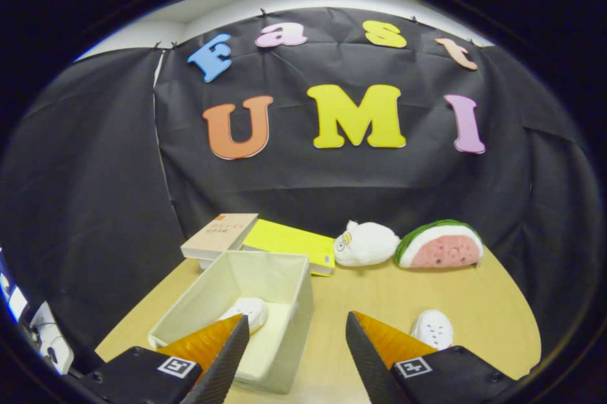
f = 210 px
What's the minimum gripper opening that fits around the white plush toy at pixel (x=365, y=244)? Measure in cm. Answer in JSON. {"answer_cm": 20}
